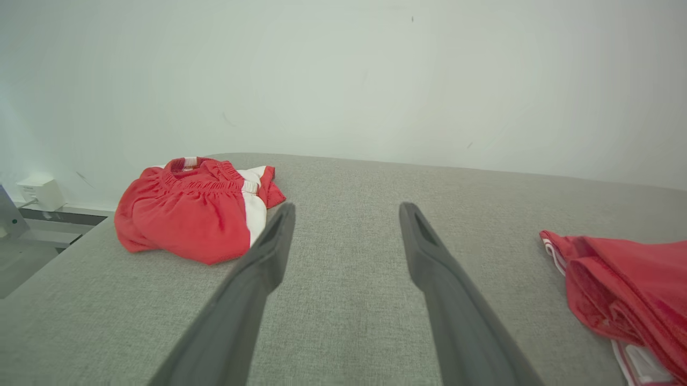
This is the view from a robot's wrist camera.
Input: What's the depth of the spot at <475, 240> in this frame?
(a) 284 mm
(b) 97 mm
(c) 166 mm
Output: a
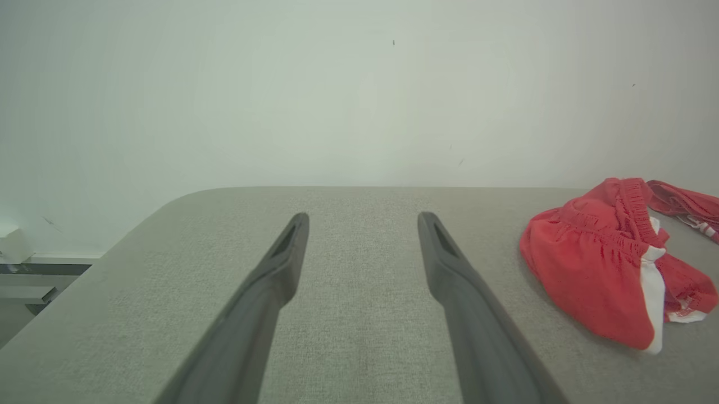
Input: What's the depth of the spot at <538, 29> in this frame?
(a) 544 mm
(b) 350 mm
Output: a
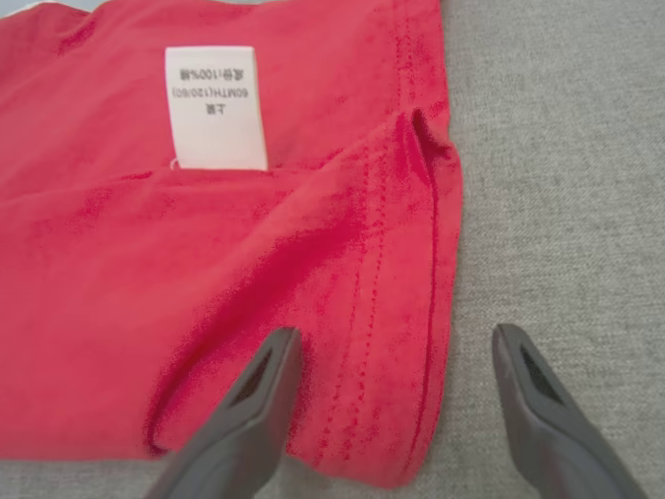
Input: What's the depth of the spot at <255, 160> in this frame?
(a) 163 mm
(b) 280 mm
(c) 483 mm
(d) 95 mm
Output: a
